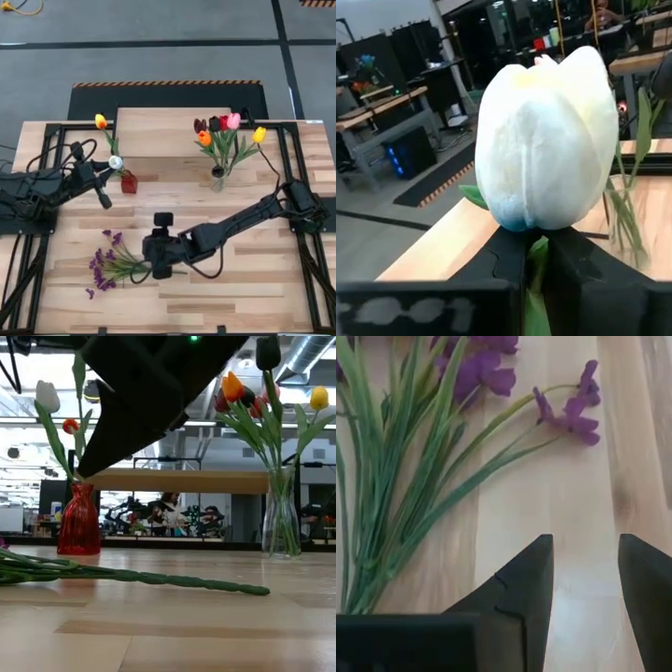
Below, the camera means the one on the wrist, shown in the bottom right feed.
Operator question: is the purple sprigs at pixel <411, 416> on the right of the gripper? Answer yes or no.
No

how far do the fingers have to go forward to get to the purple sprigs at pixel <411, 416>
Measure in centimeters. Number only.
9.9

